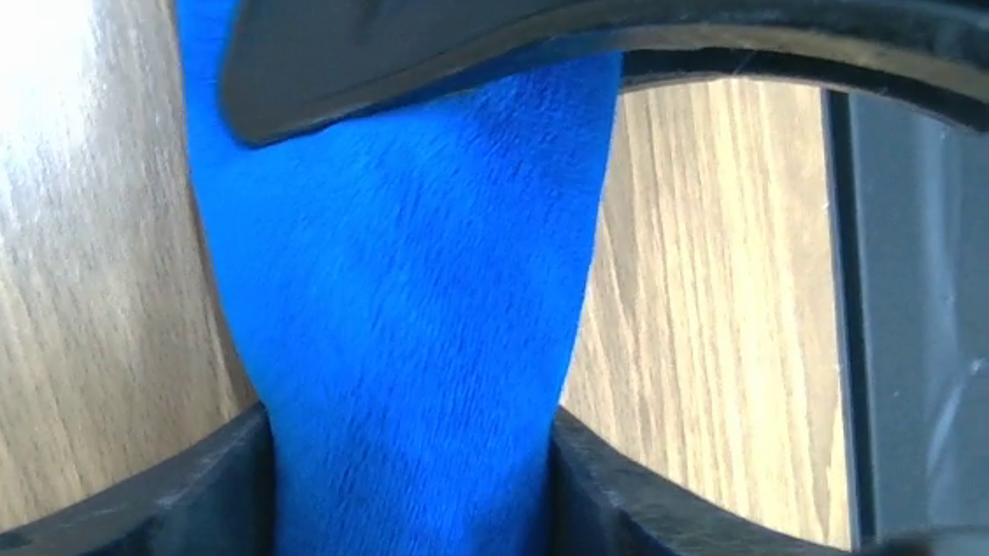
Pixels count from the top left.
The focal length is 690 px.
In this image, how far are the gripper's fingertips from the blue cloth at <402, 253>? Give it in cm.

roughly 5 centimeters

